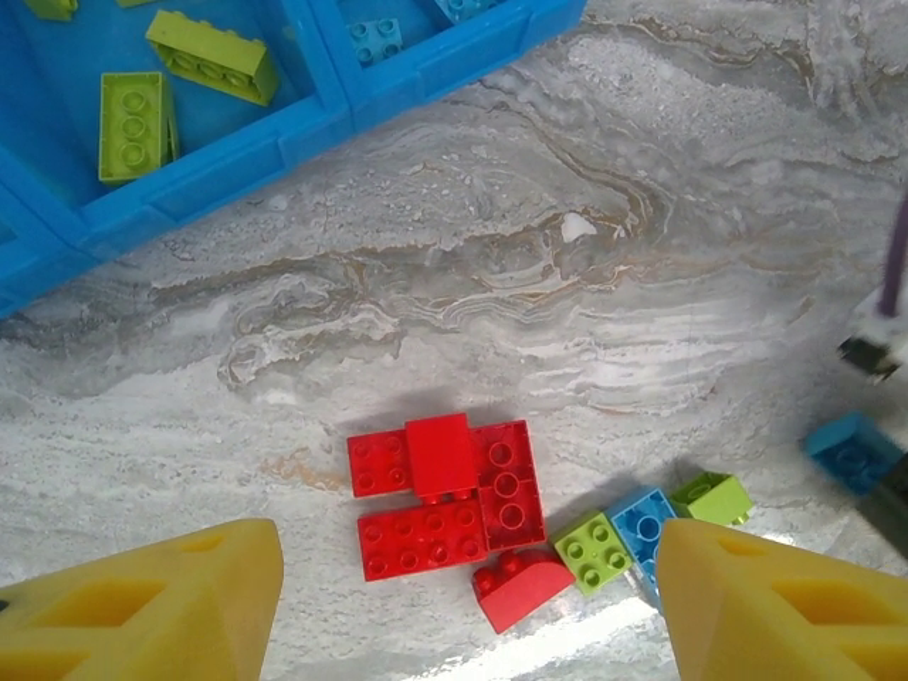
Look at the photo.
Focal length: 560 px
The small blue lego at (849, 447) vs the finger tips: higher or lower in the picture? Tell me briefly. The small blue lego at (849, 447) is higher in the picture.
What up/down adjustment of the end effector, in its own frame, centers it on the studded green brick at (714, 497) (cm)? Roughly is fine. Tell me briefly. Move the gripper 13 cm down.
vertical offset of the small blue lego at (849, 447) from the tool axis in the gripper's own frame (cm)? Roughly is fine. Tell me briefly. Move 12 cm down.
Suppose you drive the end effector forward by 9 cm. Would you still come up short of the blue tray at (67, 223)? yes
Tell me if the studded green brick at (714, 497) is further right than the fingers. yes
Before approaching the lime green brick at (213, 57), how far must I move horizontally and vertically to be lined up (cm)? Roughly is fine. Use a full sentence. Lining the jaws up with the lime green brick at (213, 57) requires a translation of 14 cm left and 8 cm up.
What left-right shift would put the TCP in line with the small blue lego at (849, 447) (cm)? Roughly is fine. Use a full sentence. The off-center distance of the small blue lego at (849, 447) from the gripper centerline is 22 cm right.
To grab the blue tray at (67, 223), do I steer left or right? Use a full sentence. Compared with the jaws, the blue tray at (67, 223) is off to the left.
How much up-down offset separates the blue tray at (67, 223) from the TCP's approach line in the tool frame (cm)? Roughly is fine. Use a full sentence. In the wrist camera image, the vertical offset of the blue tray at (67, 223) from the gripper's pointing line is 1 cm up.
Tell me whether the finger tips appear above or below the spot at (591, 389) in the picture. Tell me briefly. The finger tips appear below the spot at (591, 389) in the picture.
